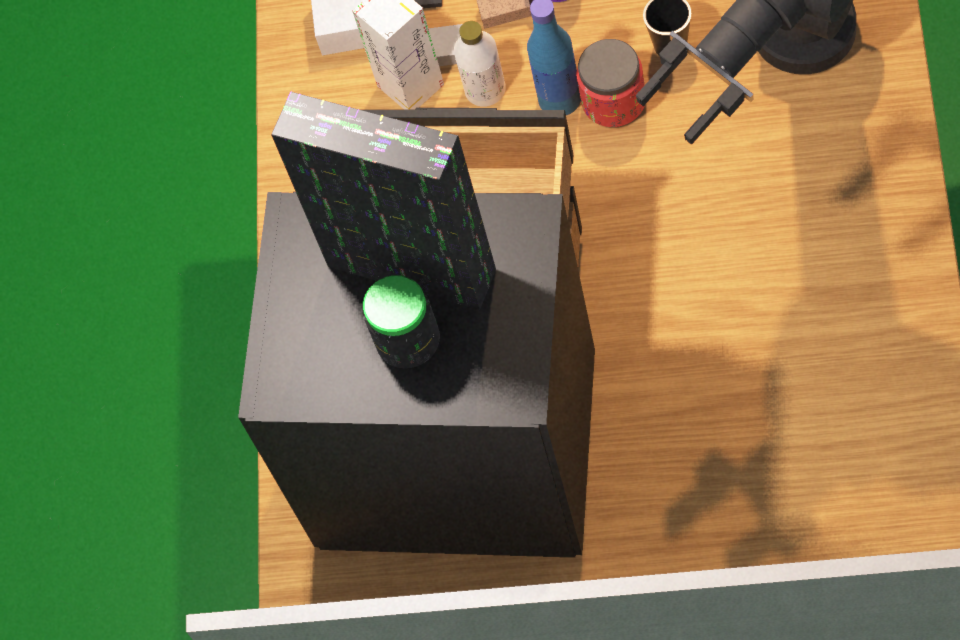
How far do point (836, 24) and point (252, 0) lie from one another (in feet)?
4.382

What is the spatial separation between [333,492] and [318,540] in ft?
0.601

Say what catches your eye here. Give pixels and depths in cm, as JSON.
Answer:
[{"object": "box", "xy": [386, 197], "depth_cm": 240.2}]

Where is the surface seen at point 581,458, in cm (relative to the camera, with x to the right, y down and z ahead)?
(12.6, 17.2, 288.2)

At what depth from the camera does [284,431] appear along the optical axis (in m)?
2.591

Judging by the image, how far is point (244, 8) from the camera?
4.073 metres

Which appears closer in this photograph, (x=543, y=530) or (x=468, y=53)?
(x=543, y=530)

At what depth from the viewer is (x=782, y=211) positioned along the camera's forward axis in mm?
3076

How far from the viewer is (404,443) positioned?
102.22 inches

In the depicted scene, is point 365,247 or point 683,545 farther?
point 683,545

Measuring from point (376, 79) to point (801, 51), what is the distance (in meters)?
0.584

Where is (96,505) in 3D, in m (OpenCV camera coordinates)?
(-0.613, 0.296, 3.707)

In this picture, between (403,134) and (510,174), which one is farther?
(510,174)

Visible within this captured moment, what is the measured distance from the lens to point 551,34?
3020 millimetres

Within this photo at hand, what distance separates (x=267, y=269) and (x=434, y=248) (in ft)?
0.846

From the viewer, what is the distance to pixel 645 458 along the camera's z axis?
2.954m

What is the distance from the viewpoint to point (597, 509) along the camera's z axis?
293.3cm

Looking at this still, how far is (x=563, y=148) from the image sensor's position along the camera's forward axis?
2.877 m
